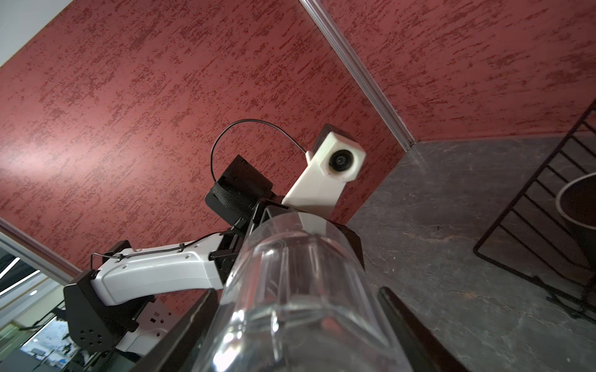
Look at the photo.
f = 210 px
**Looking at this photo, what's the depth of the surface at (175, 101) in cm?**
60.6 cm

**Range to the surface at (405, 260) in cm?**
46.2 cm

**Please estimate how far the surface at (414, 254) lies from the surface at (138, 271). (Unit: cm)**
50.5 cm

